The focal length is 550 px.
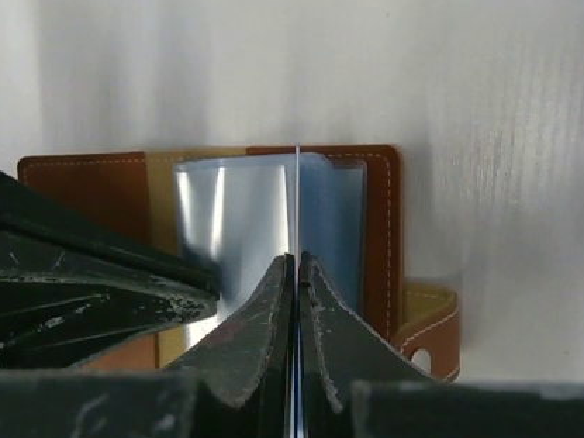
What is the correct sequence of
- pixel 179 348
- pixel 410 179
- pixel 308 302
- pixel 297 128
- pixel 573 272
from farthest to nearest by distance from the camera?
pixel 179 348 → pixel 297 128 → pixel 410 179 → pixel 573 272 → pixel 308 302

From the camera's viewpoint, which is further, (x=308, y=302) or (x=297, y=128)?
(x=297, y=128)

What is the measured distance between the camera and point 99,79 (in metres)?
0.234

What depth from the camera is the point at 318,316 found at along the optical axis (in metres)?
0.100

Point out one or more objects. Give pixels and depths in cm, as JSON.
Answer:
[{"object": "pockets", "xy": [235, 216], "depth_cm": 18.3}]

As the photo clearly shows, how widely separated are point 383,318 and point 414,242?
0.025 metres

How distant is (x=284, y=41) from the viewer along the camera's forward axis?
6.96 inches

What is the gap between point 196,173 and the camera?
19.0 centimetres

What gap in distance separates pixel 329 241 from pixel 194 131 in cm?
7.5

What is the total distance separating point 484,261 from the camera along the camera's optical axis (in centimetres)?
14.9

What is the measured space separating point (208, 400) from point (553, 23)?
5.21 inches

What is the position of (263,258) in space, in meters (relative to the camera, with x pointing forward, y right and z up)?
(0.178, -0.009, -0.012)

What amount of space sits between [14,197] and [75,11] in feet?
0.353

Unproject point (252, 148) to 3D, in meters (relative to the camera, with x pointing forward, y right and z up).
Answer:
(0.191, -0.014, 0.025)

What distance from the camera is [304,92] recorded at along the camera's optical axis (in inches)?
6.90

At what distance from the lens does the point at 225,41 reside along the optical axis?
191 millimetres

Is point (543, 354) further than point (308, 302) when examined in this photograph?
Yes

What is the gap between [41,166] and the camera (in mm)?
249
